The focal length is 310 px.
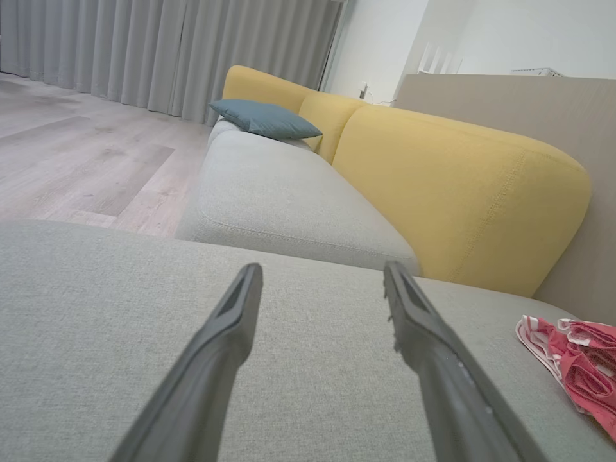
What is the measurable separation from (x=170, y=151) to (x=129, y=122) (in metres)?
0.76

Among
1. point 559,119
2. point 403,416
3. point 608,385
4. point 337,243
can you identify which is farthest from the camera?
point 559,119

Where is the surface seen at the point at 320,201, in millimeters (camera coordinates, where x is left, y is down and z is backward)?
(-33, -74, -809)

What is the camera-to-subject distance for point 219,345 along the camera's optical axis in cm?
7.3

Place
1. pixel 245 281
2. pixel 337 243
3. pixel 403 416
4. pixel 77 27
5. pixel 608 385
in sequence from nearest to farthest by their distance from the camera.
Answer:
pixel 245 281 → pixel 403 416 → pixel 608 385 → pixel 337 243 → pixel 77 27

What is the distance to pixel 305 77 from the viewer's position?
3.57 m

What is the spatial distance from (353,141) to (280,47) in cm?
252.7

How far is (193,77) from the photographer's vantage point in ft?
11.03

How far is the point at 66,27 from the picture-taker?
2.96 metres

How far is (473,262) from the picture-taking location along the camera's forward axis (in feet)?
2.35

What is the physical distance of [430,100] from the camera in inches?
59.53

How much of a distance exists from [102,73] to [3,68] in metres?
0.89

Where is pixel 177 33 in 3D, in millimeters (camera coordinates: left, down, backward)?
(1287, -1950, -3171)

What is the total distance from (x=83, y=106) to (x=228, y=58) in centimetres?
145.7

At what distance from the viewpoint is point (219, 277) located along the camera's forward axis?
1.222 feet

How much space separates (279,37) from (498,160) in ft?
11.03

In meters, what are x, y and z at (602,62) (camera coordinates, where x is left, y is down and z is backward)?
(-1.016, -0.585, -1.013)

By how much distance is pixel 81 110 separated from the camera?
2.54 metres

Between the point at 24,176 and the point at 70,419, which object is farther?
the point at 24,176

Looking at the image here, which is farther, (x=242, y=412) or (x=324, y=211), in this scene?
(x=324, y=211)

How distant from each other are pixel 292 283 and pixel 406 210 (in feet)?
2.10

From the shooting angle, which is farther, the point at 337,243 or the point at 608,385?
the point at 337,243

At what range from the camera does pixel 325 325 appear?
1.103ft
